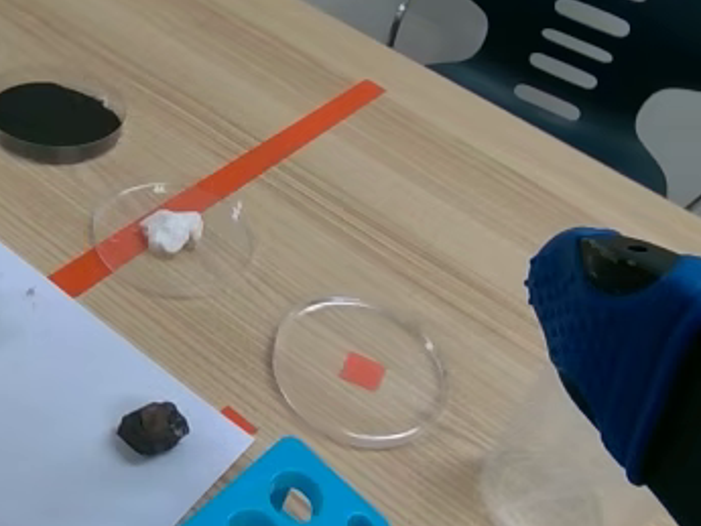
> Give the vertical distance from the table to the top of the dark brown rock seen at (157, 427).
Its top is 22 millimetres up.
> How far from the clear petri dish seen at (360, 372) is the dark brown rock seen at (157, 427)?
Around 118 millimetres, point to point.
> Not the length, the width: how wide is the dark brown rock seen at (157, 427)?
26 millimetres or so.
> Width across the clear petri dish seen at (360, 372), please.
My estimate is 94 millimetres.
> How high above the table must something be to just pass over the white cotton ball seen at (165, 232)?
It reaches 15 millimetres.
